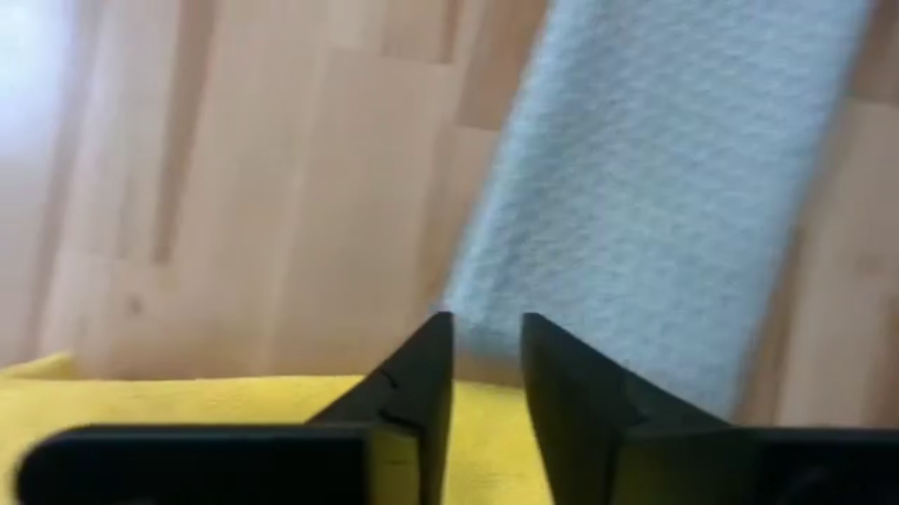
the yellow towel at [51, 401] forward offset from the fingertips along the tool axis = 12 mm
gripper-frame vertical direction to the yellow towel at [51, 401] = down
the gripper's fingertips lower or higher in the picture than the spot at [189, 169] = lower
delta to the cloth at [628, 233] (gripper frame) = 47 mm to the right, 12 mm up and 46 mm forward
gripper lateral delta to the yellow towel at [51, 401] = 127 mm to the left
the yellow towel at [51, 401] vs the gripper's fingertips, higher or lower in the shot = lower
